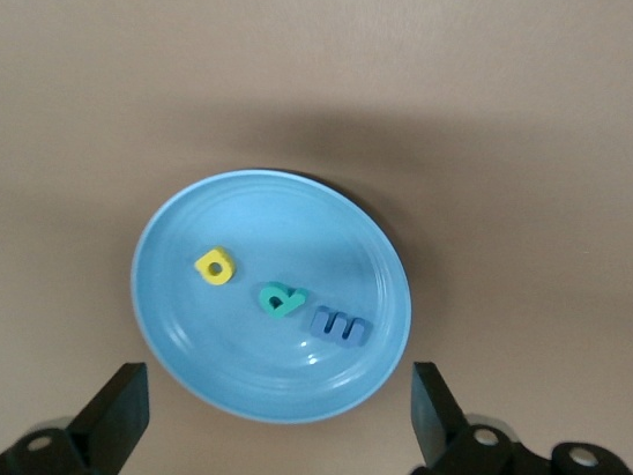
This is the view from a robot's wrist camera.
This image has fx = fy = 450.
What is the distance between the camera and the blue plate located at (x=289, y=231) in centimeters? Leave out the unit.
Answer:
31.3
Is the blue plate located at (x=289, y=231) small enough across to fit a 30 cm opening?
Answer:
yes
